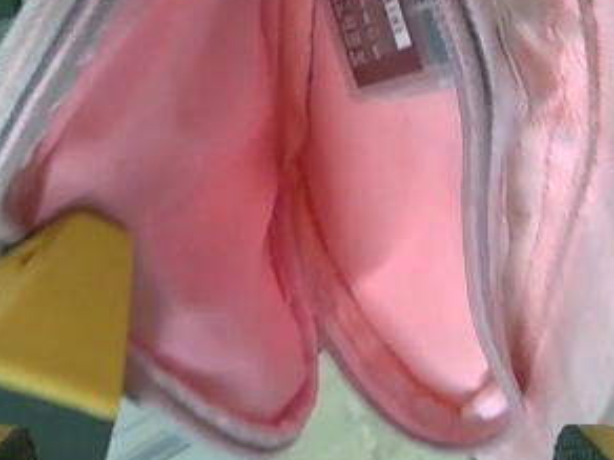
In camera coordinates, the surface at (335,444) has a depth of 63.7 cm.
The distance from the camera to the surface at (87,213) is 17.1 cm.
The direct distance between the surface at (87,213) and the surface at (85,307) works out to 2.5 cm.
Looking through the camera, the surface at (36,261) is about 15.8 cm away.
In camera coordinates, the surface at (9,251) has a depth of 16.6 cm.
